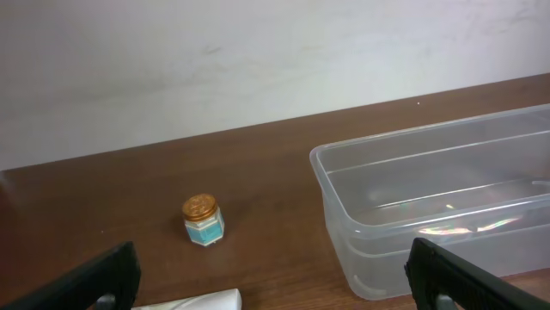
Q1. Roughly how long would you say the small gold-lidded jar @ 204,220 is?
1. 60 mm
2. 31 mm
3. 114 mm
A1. 1.

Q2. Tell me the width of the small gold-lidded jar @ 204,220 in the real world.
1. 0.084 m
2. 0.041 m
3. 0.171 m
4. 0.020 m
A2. 2.

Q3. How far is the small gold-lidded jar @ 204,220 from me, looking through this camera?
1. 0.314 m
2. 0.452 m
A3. 1.

